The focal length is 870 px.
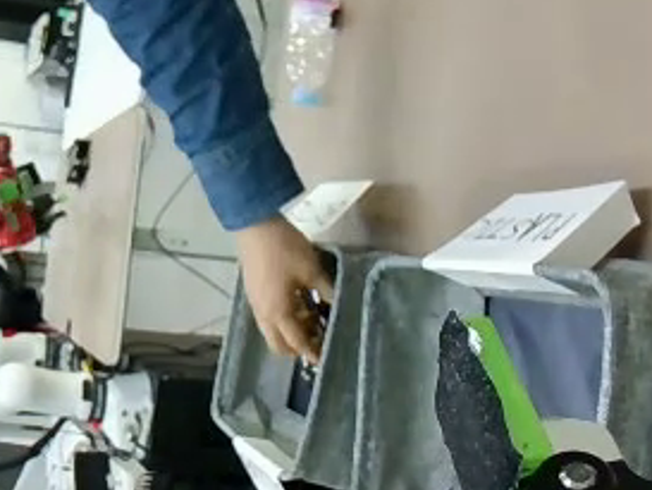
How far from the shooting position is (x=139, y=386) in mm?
2003

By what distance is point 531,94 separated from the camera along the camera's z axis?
69.3cm

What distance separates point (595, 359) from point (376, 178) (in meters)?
0.384

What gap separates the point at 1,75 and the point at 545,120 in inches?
221.52

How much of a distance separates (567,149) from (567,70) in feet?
0.203

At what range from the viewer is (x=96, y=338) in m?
2.071

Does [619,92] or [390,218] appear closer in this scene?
[619,92]

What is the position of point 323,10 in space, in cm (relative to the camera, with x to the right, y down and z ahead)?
(0.1, -27.3, 100.1)

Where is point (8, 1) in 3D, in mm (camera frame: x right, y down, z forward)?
(-2162, -1669, 5542)

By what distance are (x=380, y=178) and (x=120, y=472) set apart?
1.409m

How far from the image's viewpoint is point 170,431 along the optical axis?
2034 mm

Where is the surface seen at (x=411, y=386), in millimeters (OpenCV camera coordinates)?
(74, 118, 729)

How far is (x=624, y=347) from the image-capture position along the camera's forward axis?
1.513ft

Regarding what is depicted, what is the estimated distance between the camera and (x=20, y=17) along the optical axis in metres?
5.710

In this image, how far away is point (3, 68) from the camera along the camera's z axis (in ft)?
18.576

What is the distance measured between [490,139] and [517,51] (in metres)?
0.079

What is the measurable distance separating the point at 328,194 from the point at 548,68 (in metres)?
0.377

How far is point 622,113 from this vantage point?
599mm

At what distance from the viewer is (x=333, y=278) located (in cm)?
83.5
